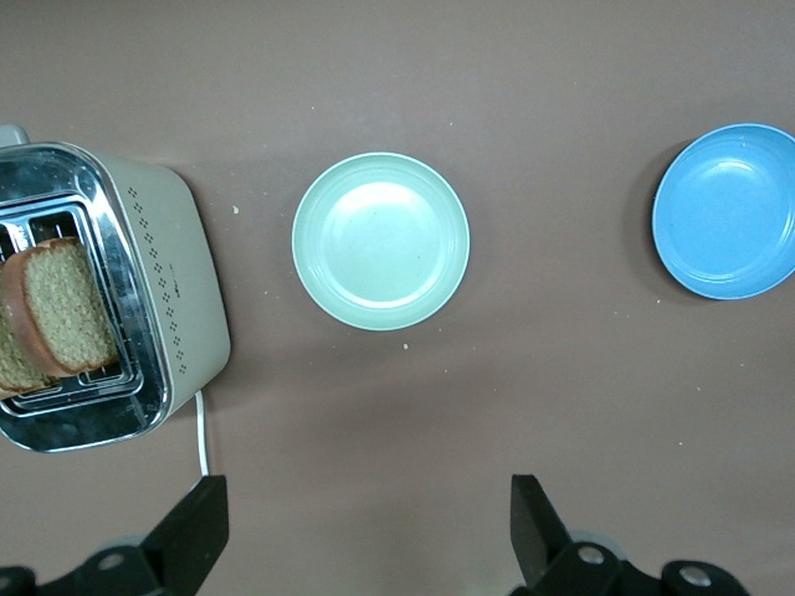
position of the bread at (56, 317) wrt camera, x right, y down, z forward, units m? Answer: (-0.261, 0.011, 0.361)
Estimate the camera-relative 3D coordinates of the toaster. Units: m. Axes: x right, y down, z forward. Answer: (-0.224, -0.076, 0.395)
